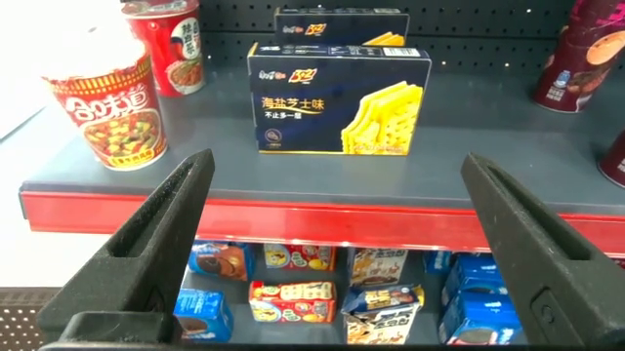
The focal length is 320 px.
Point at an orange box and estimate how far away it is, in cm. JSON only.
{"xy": [298, 301], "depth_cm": 56.7}
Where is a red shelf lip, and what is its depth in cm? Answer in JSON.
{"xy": [363, 225], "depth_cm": 29.1}
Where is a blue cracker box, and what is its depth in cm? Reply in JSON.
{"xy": [202, 313], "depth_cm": 53.1}
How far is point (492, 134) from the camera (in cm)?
36.5
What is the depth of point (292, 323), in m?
0.606
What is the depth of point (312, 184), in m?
0.295
